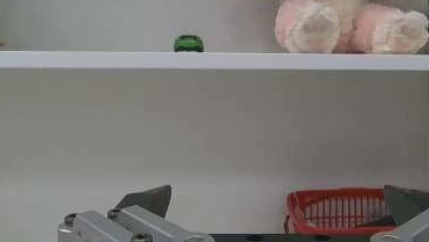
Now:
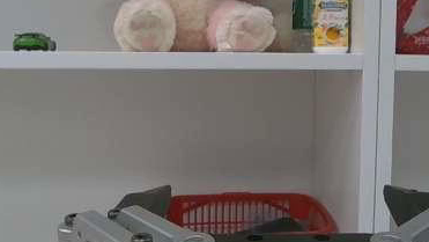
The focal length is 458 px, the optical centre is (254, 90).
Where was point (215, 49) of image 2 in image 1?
[366, 51]
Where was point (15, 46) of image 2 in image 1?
[177, 48]
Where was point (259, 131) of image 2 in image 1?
[376, 129]
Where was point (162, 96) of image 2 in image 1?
[286, 96]
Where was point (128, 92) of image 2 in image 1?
[254, 91]
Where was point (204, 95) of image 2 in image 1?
[325, 95]
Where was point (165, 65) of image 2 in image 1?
[342, 66]
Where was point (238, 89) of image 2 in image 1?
[357, 89]
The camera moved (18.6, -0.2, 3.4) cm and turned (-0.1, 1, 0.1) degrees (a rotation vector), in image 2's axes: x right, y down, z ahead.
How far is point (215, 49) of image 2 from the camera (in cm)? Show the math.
Match in image 1: (366, 51)
Lens distortion: small
Without the rotation = (366, 51) rotated by (0.1, -1, -0.1) degrees = (358, 50)
Parallax in x = 358 - 215 = 143 px
Pixels from centre = 358 - 254 = 104 px
Depth = (focal length · move right - pixels from centre · move ahead) / parallax = (458 · 18.6 - 104 · 3.4) / 143 = (8518.8 - 353.6) / 143 = 8165.2 / 143 = 57.1 cm
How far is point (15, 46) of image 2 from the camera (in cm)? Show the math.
Match in image 1: (177, 48)
Lens distortion: small
Without the rotation = (177, 48) rotated by (0.1, -1, -0.1) degrees = (169, 47)
Parallax in x = 169 - 15 = 154 px
Pixels from centre = 169 - 254 = -85 px
Depth = (focal length · move right - pixels from centre · move ahead) / parallax = (458 · 18.6 - (-85) · 3.4) / 154 = (8518.8 - (-289)) / 154 = 8807.8 / 154 = 57.2 cm
